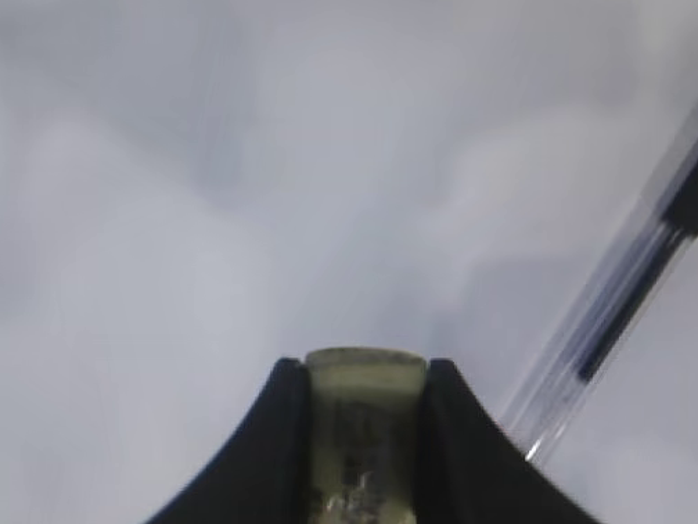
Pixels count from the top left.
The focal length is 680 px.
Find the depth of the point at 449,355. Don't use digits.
Nineteen centimetres.

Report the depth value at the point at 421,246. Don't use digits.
Eighteen centimetres.

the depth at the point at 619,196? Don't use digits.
Eighteen centimetres.

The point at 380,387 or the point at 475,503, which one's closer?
The point at 475,503.

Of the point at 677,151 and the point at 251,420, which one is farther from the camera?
The point at 677,151.

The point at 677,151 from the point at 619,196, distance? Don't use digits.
Two centimetres.

